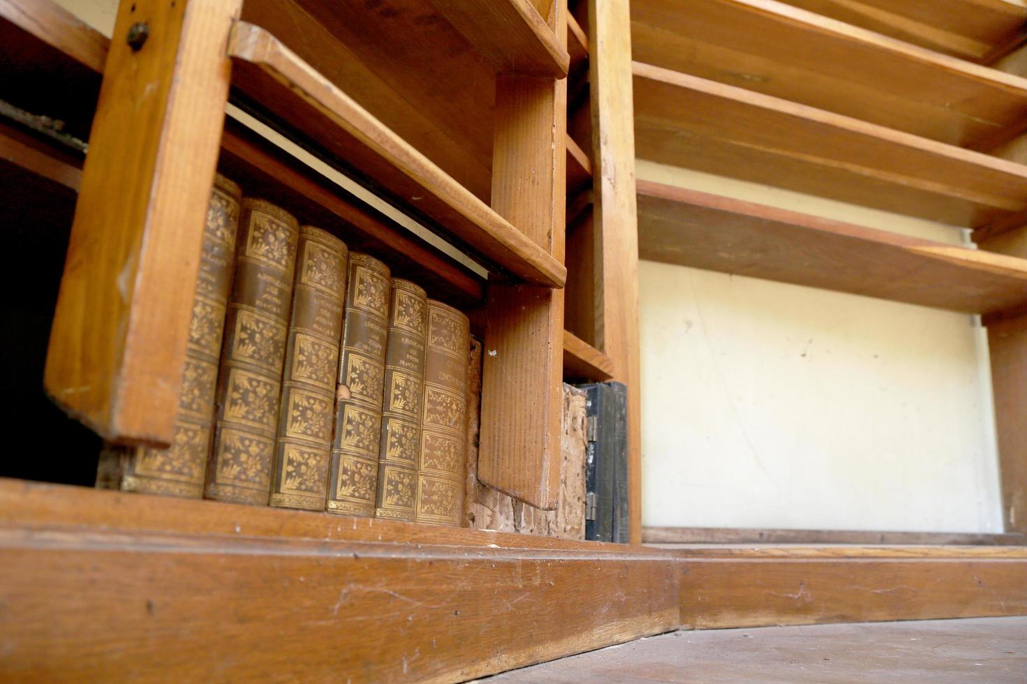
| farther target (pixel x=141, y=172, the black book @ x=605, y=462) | the black book @ x=605, y=462 |
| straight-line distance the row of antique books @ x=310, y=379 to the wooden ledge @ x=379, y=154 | 0.204 m |
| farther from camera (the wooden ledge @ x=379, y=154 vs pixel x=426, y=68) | pixel x=426, y=68 |
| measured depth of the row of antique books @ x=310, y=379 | 1.007 m |
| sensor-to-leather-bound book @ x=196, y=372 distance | 0.895 m |
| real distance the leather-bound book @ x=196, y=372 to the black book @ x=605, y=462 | 0.692 m |
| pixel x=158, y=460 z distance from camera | 0.859 m |
